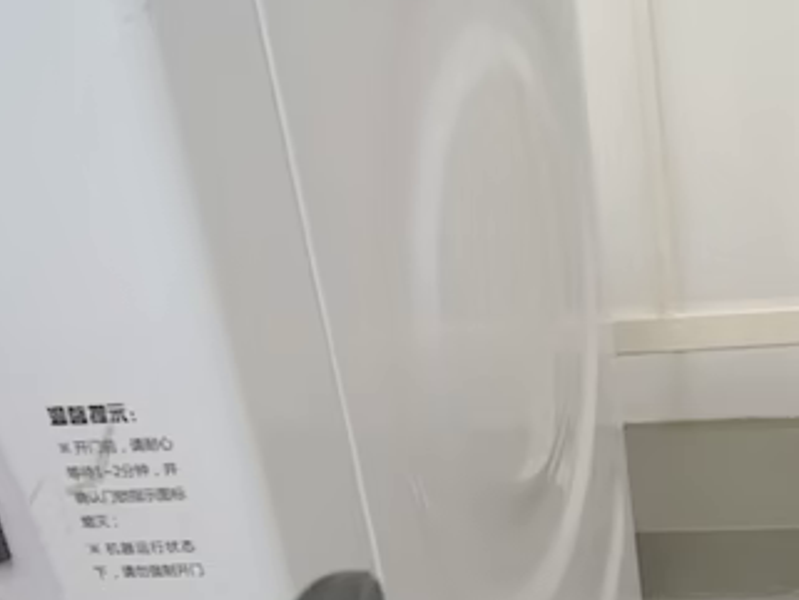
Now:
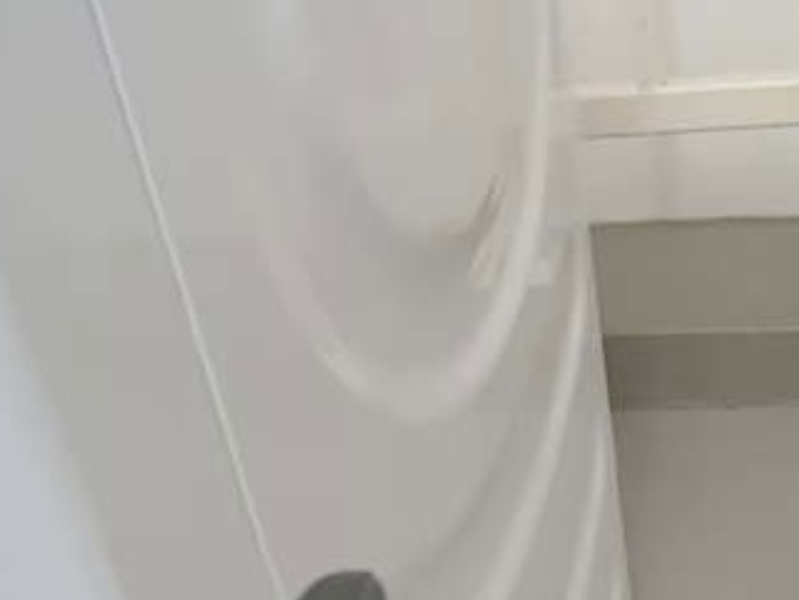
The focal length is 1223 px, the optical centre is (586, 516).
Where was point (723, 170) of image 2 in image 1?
[733, 381]
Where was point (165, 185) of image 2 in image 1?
[369, 489]
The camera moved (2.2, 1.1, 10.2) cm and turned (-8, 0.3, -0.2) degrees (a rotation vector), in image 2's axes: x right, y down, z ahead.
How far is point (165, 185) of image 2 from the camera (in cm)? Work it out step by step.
In image 1: (369, 489)
Lens distortion: small
Without the rotation = (369, 489) rotated by (8, -0.3, 0.2) degrees = (360, 316)
Parallax in x = 360 - 165 = 195 px
Pixels from centre = 360 - 586 = -226 px
Depth = (focal length * move right - pixels from centre * move ahead) / parallax = (1223 * 2.2 - (-226) * 10.2) / 195 = (2690.6 - (-2305.2)) / 195 = 4995.8 / 195 = 25.6 cm
